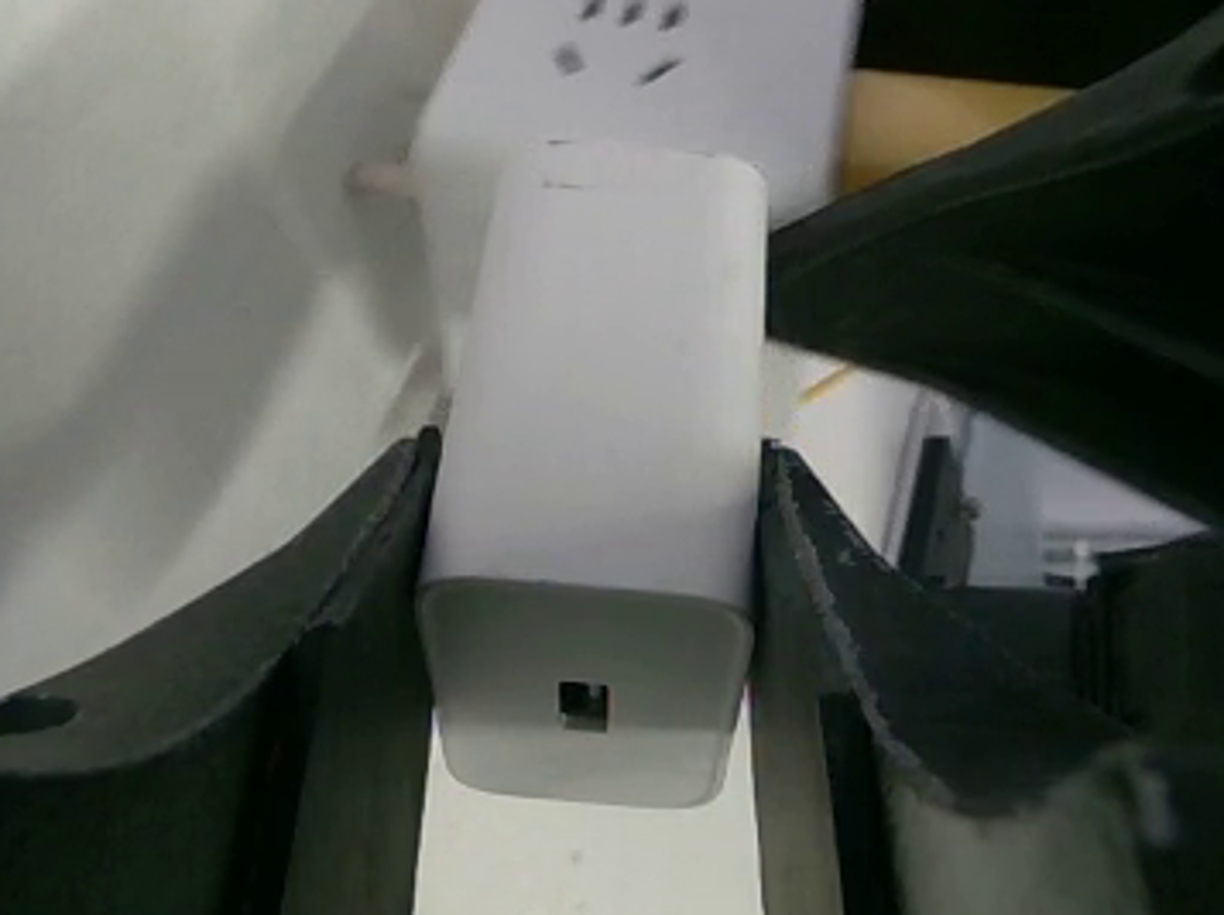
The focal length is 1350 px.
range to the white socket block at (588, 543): 4.7 in
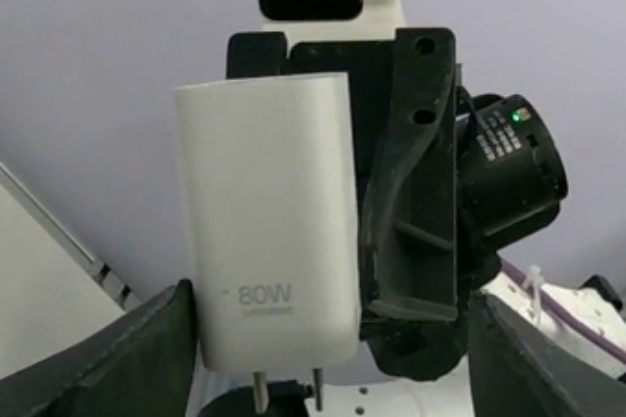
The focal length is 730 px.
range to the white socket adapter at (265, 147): 5.4 in
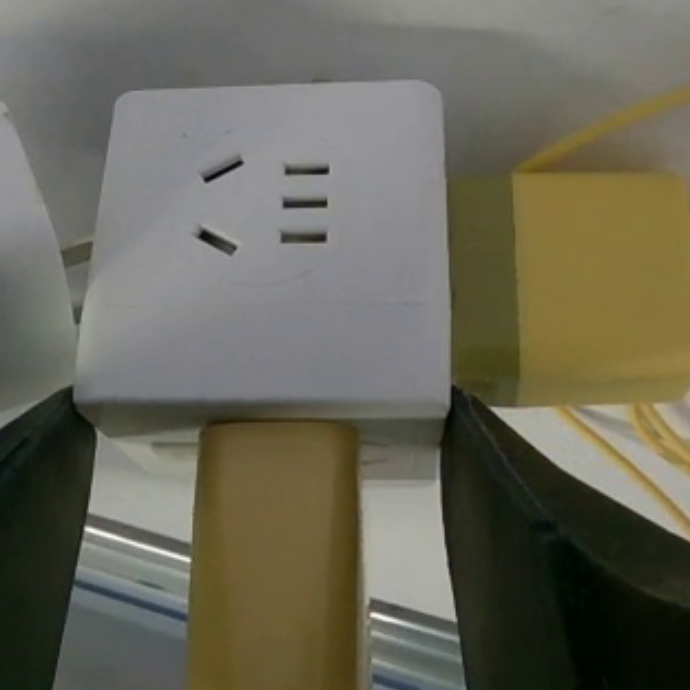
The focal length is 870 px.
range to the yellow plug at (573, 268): 6.2 in
